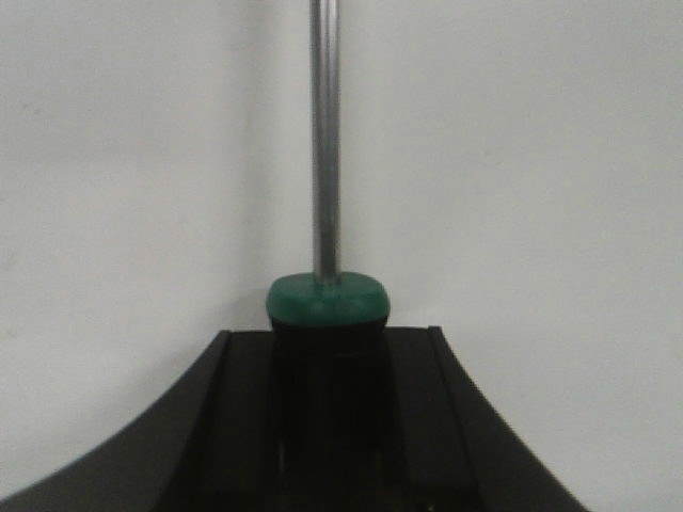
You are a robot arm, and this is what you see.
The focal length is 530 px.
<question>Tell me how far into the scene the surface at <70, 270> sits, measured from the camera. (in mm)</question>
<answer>~125 millimetres</answer>
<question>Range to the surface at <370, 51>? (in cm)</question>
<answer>~13.2 centimetres</answer>
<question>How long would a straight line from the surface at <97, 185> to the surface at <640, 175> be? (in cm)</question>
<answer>~14.8 centimetres</answer>
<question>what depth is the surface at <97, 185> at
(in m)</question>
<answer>~0.123 metres</answer>
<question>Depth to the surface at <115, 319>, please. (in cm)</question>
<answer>~12.9 centimetres</answer>
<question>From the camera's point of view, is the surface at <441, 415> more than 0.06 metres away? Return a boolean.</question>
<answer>True</answer>
